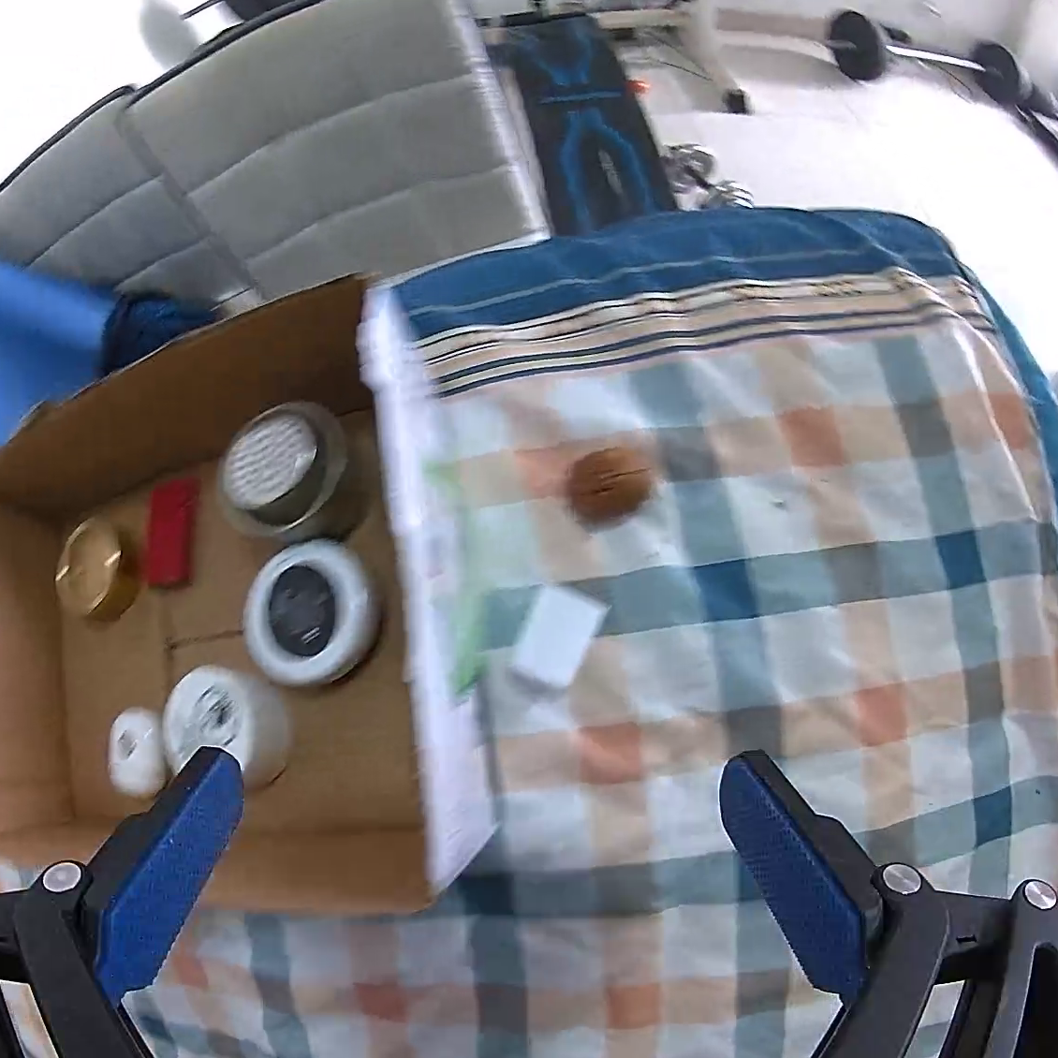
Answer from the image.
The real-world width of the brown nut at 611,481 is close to 1.7in.
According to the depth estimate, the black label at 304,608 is 11.1in from the camera.
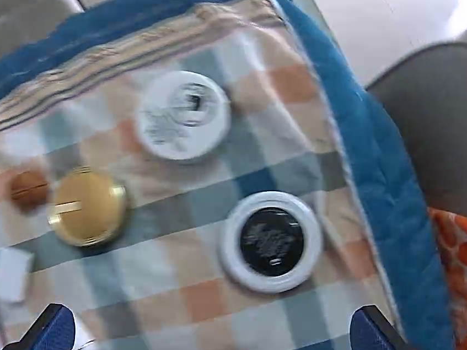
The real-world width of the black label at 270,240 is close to 1.8in.
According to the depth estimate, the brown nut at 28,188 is 10.3in from the camera.
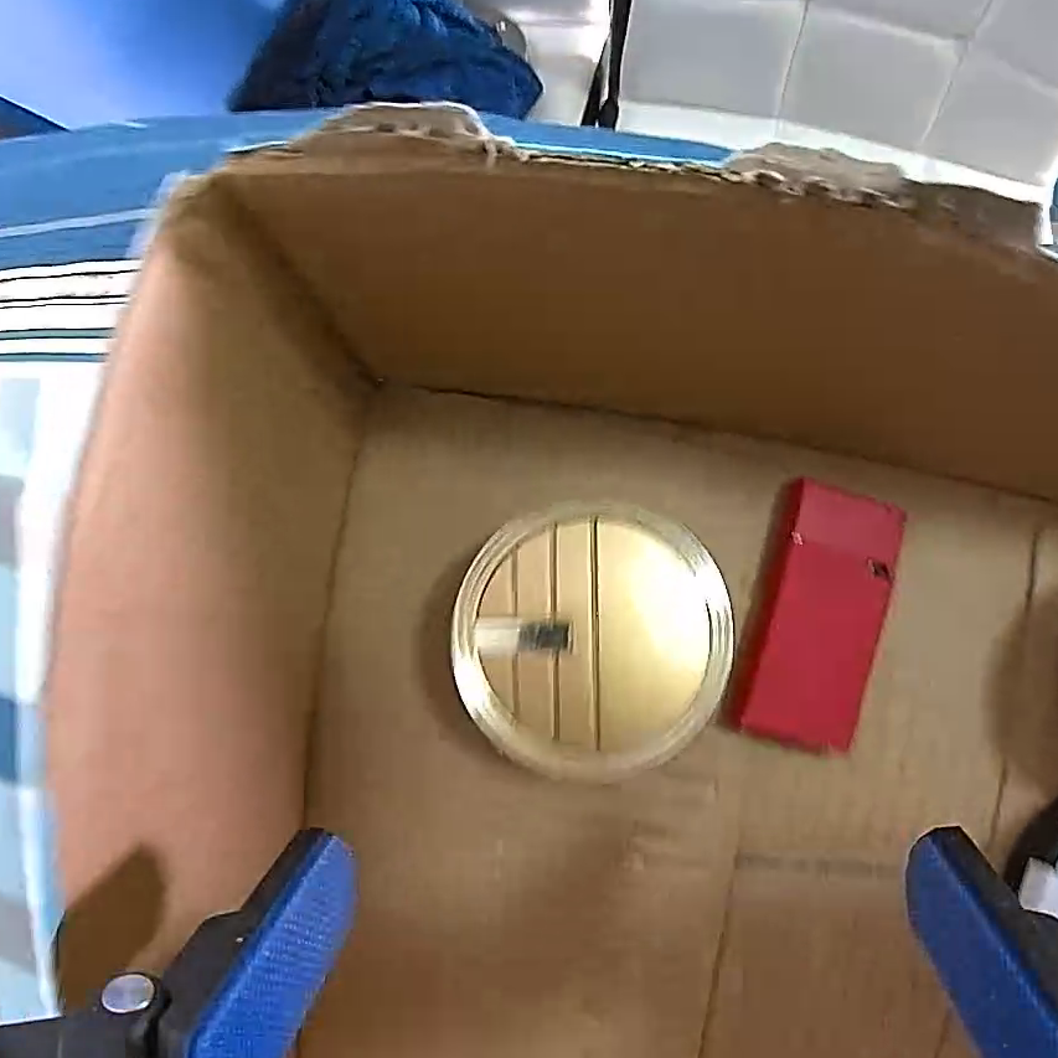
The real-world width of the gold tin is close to 2.5in.
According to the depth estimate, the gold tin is 6.7in from the camera.
